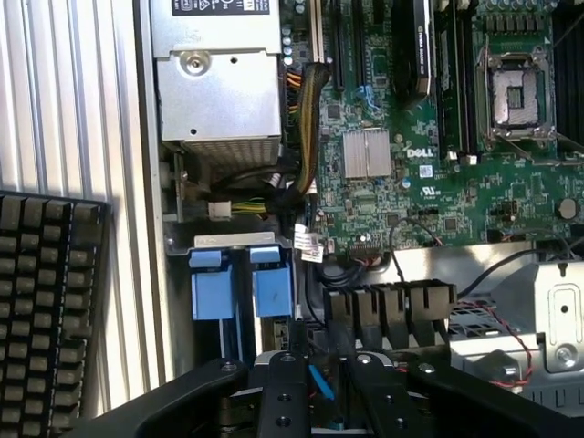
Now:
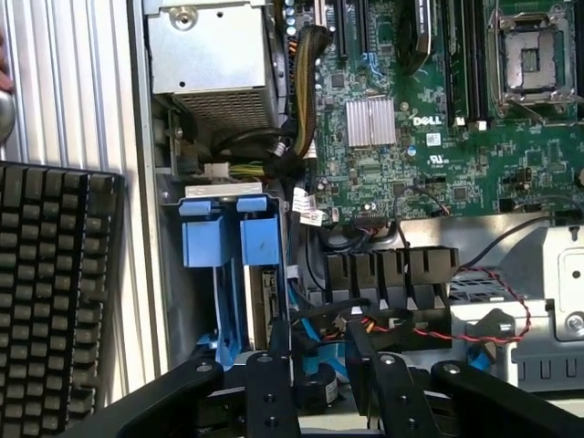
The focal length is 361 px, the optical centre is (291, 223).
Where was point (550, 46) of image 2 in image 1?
[533, 85]
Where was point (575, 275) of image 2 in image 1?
[563, 309]
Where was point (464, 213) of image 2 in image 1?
[455, 244]
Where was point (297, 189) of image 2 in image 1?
[297, 225]
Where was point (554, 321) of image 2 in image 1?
[544, 354]
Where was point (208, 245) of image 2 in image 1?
[219, 297]
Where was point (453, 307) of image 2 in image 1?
[452, 343]
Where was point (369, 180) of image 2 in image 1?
[364, 210]
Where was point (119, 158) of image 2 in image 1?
[103, 184]
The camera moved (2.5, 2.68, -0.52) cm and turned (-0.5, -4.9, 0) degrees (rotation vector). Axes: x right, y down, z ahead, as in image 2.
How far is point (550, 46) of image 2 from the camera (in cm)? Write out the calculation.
Same point in image 1: (533, 85)
Lens distortion: small
Corrected for the turn = (533, 85) rotated by (0.5, 4.9, 0) degrees = (582, 72)
Parallax in x = 582 - 550 = 32 px
Pixels from centre = 582 - 291 = 291 px
Depth = (focal length * move right - pixels from centre * move ahead) / parallax = (361 * 2.5 - 291 * (-0.52)) / 32 = (902.5 - (-151.32)) / 32 = 1053.82 / 32 = 32.9 cm
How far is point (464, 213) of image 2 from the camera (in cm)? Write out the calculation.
Same point in image 1: (455, 244)
Lens distortion: small
Corrected for the turn = (455, 244) rotated by (0.5, 4.9, 0) degrees = (494, 242)
Parallax in x = 494 - 464 = 30 px
Pixels from centre = 494 - 291 = 203 px
Depth = (focal length * move right - pixels from centre * move ahead) / parallax = (361 * 2.5 - 203 * (-0.52)) / 30 = (902.5 - (-105.56)) / 30 = 1008.06 / 30 = 33.6 cm
